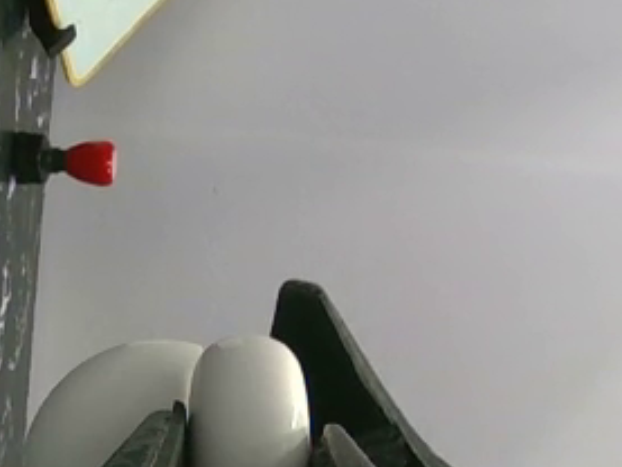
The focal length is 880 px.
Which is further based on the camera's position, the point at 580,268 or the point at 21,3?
the point at 580,268

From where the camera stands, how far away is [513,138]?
2.876 ft

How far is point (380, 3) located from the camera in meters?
0.895

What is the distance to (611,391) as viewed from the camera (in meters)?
0.832

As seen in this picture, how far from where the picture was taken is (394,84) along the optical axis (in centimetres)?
87.9

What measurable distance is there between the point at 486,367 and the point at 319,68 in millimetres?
328

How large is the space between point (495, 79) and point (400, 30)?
0.104 metres

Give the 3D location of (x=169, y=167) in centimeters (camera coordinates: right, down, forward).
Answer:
(-13.5, -6.2, 84.4)

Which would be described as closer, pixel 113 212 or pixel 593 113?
pixel 113 212

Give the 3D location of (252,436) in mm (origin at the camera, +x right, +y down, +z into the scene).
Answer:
(-9, 31, 133)

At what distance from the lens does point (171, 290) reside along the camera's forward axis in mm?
823

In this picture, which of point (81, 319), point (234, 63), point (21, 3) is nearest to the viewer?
point (21, 3)

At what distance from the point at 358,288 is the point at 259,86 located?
218 mm

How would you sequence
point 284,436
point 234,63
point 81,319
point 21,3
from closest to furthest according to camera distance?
1. point 284,436
2. point 21,3
3. point 81,319
4. point 234,63

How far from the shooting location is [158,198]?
837 mm

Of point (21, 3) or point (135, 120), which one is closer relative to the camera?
point (21, 3)

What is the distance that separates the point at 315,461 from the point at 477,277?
738 millimetres

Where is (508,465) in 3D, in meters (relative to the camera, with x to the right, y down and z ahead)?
(0.184, 0.217, 0.814)

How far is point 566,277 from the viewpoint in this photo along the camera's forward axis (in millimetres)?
851

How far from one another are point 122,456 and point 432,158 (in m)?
0.770

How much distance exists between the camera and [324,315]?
0.274m

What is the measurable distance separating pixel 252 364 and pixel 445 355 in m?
0.709

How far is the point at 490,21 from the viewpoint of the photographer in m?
0.900
